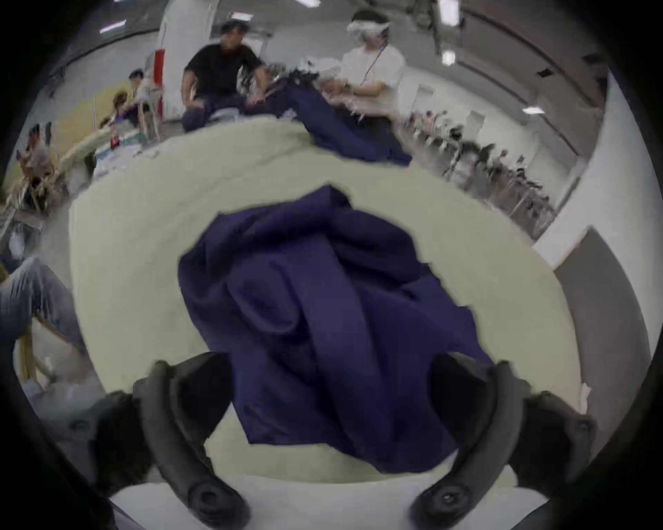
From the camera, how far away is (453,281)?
289mm

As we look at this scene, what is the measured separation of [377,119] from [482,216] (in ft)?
2.533

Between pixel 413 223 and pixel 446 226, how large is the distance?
0.340ft

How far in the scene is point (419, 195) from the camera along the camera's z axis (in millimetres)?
459

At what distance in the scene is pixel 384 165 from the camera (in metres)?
0.550

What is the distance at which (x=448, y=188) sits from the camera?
23.13 inches

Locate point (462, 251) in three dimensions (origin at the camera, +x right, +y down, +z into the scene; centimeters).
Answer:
(27.3, -2.9, 35.1)

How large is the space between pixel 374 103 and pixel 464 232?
0.917 meters

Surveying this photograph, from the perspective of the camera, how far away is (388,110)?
2.774 ft

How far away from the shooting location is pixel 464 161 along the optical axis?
215.3cm

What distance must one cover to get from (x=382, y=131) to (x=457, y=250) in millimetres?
853

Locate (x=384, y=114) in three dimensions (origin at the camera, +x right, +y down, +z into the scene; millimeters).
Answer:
(293, -843, 857)

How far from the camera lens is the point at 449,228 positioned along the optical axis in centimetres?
39.4

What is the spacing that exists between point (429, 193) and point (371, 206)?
0.256m

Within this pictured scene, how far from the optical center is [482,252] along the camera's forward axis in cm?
37.6

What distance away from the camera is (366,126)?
35.39 inches

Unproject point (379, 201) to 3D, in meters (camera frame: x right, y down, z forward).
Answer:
(0.098, -0.132, 0.384)
